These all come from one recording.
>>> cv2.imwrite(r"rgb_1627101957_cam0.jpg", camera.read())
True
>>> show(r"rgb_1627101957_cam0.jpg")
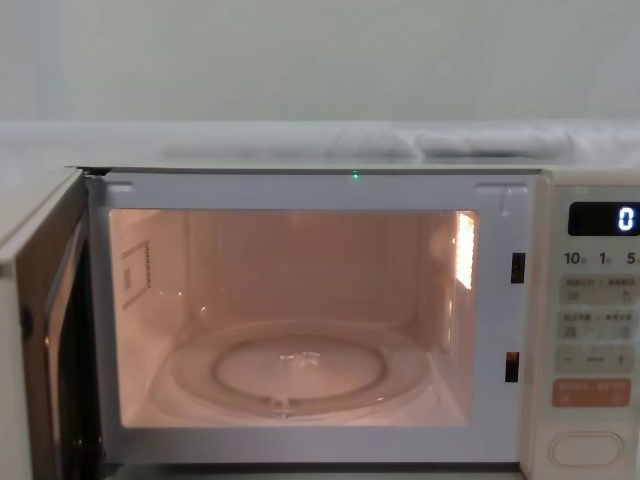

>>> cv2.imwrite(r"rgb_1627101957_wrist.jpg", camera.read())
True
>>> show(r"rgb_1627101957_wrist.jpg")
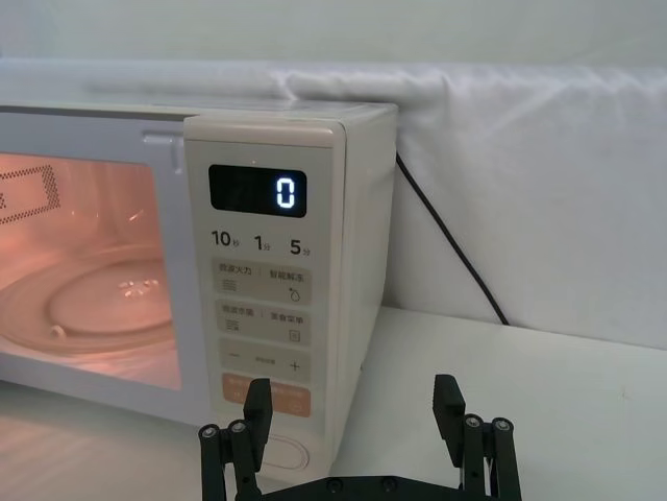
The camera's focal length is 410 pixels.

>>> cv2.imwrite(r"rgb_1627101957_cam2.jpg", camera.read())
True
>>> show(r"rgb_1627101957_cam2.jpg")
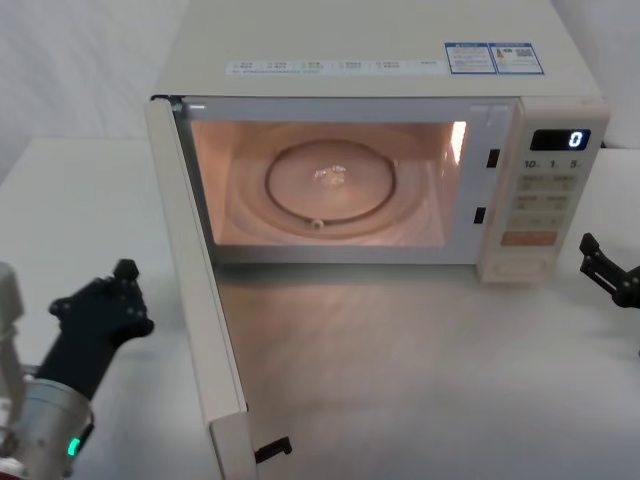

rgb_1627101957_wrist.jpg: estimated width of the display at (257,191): 2 centimetres
